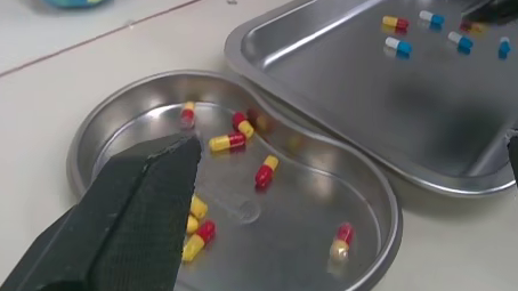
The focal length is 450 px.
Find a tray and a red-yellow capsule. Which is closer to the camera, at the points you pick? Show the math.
Tray: at (265, 275), depth ≈ 19.9 cm
Red-yellow capsule: at (232, 140), depth ≈ 25.9 cm
Comparison: 19.9 < 25.9
Answer: tray
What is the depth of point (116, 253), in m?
0.062
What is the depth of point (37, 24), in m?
0.341
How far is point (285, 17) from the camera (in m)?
0.346
